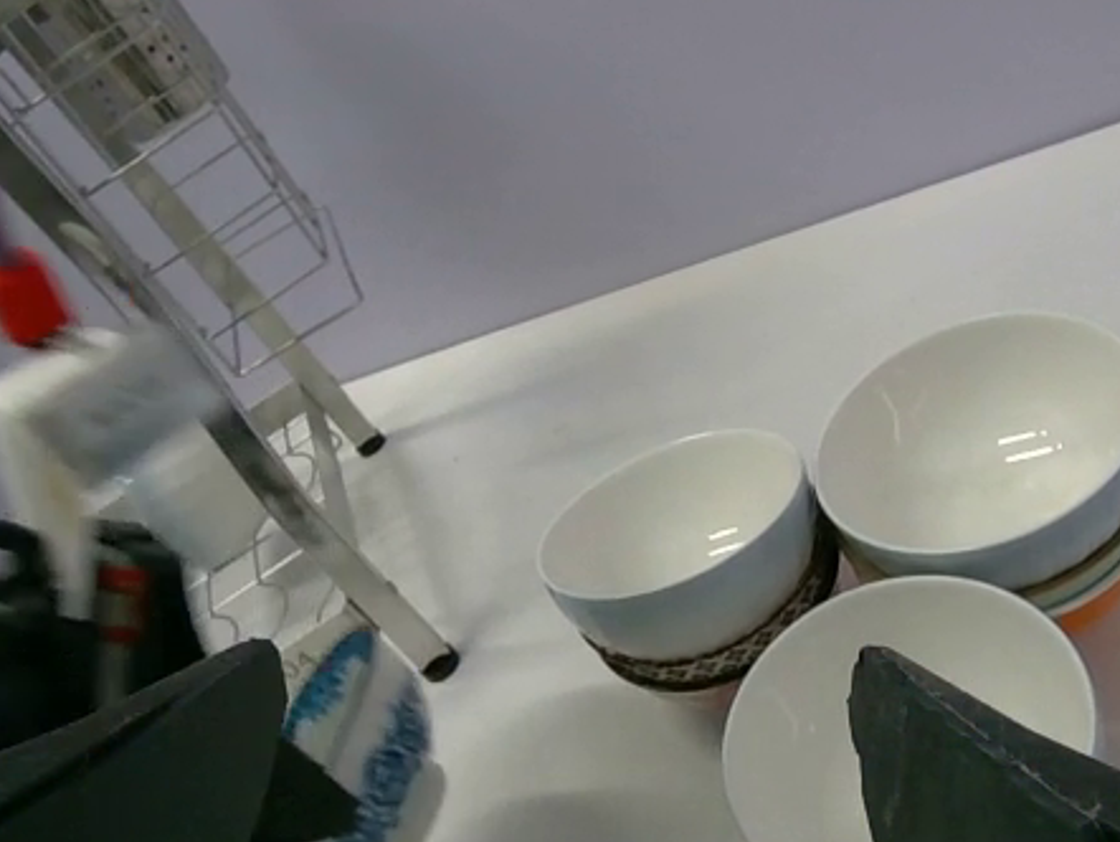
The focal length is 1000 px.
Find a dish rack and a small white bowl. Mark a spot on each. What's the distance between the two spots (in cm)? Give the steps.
Dish rack: at (224, 265), depth ≈ 65.0 cm
Small white bowl: at (685, 549), depth ≈ 44.3 cm
Difference across the image ≈ 33.9 cm
Depth difference = 65.0 - 44.3 = 20.7 cm
Straight-line distance = √(difference across the image² + depth difference²) = √(33.9² + 20.7²) = 39.7 cm
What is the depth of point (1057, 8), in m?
0.57
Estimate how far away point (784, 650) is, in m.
0.35
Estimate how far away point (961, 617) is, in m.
0.34
